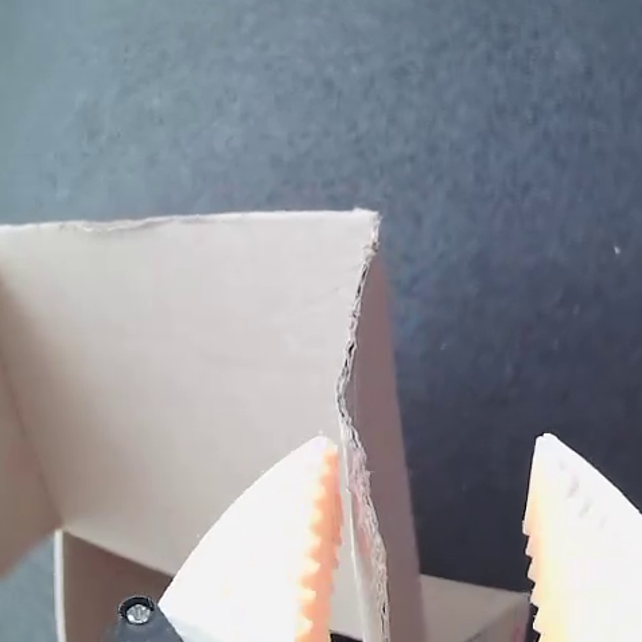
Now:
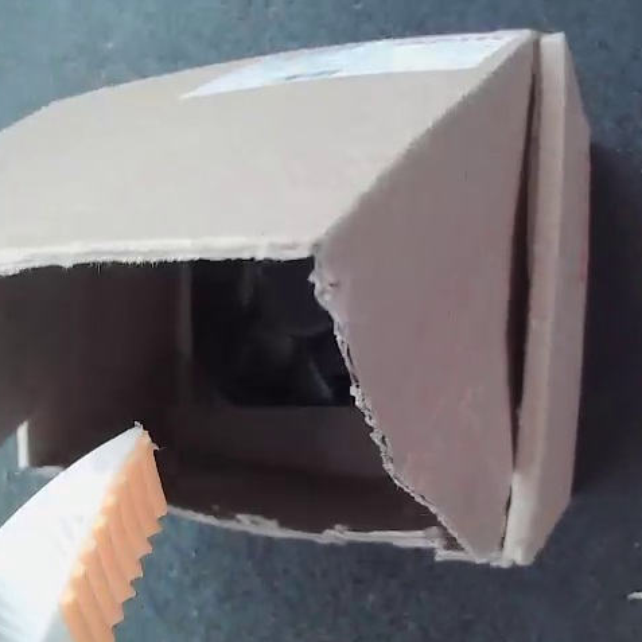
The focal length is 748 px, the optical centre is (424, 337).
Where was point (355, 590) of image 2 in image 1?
out of view
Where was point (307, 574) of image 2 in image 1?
out of view
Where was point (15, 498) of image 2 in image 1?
out of view
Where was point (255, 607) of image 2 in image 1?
out of view
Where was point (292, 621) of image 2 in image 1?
out of view
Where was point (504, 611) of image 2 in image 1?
out of view
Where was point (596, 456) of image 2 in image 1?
out of view
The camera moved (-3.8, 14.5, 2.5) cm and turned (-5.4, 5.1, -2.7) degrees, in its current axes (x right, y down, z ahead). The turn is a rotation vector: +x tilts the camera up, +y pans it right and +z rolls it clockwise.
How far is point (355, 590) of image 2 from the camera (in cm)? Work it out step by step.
Same point in image 1: out of view, so can't triangulate
Depth by eye ≈ 27.2 cm
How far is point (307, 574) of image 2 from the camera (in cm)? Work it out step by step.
Same point in image 1: out of view, so can't triangulate
Depth by eye ≈ 27.9 cm
